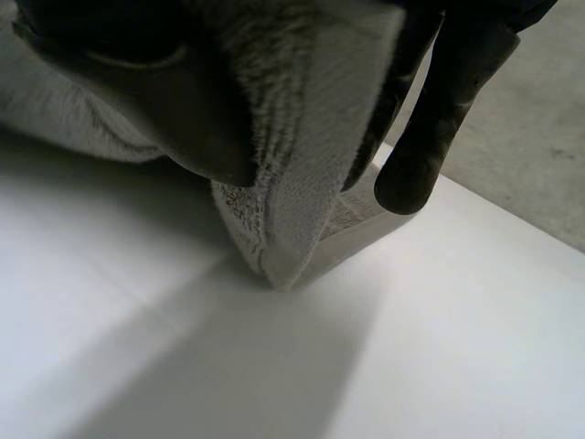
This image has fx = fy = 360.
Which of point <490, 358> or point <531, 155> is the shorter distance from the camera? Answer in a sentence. Point <490, 358> is closest.
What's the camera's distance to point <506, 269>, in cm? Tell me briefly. Around 35.7 centimetres.
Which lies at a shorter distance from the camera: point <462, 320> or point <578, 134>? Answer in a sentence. It looks like point <462, 320> is nearer.
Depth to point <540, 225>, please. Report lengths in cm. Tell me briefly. Looks like 55.1 centimetres.
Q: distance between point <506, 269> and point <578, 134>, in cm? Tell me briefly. Around 28.5 centimetres.
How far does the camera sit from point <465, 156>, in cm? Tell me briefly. Maybe 57.0 centimetres.
